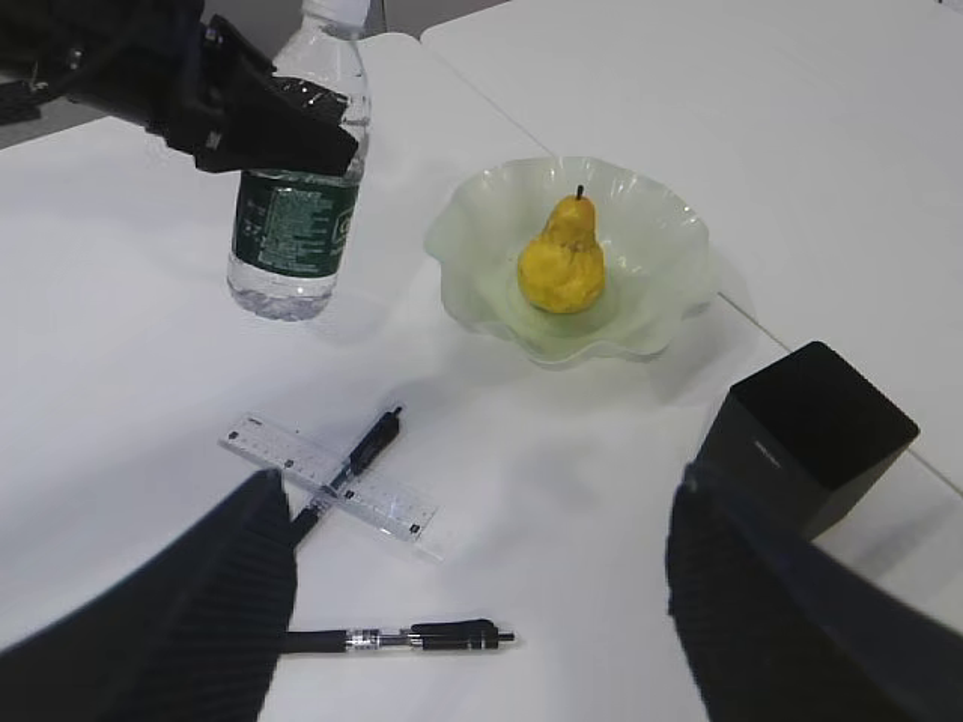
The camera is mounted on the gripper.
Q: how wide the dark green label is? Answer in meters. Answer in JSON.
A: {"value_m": 0.056}
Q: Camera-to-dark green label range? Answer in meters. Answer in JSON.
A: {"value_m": 0.371}
